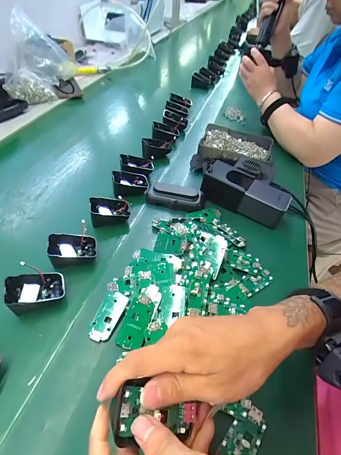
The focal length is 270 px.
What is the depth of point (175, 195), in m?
0.49
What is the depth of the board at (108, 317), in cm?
34.7
